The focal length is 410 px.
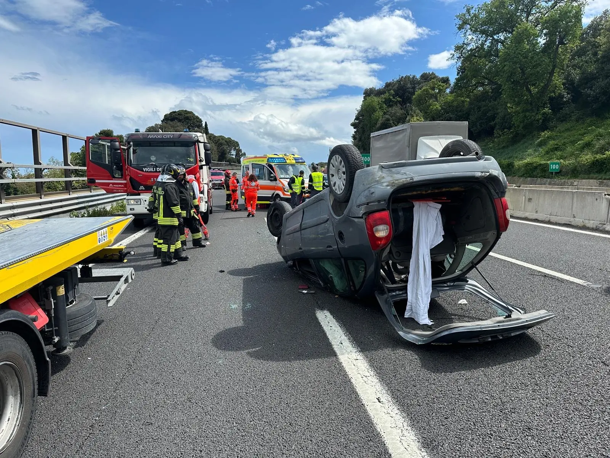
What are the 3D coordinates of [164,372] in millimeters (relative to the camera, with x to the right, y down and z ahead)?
(-1173, 1195, 3455)

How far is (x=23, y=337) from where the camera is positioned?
2.57m

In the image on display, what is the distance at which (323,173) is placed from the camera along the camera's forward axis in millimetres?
17734

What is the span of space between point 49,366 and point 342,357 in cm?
220

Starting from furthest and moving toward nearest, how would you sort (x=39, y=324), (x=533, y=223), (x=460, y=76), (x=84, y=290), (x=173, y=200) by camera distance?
(x=460, y=76) → (x=533, y=223) → (x=173, y=200) → (x=84, y=290) → (x=39, y=324)

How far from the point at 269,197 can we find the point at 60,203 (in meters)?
9.48

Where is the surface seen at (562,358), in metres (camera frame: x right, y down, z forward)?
(2.12, 1.06, 3.41)

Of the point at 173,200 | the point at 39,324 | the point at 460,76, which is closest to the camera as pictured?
the point at 39,324

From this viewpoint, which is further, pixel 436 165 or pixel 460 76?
pixel 460 76

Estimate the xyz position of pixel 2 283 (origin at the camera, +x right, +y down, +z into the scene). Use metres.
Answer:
(-1.53, 0.28, 2.10)

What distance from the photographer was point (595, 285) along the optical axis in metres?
5.37

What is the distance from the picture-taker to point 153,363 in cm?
363

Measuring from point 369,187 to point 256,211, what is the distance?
1511 centimetres

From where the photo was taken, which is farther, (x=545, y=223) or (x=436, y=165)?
(x=545, y=223)

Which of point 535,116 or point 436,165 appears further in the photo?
point 535,116

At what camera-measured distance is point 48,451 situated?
8.11 feet

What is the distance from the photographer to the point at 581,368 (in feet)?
10.7

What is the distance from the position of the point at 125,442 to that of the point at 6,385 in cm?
75

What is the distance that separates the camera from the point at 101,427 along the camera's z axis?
2709 millimetres

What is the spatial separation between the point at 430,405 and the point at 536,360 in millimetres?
1180

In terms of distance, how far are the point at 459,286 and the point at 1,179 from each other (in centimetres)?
860

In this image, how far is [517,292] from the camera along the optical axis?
17.1 feet

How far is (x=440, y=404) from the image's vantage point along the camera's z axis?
285cm
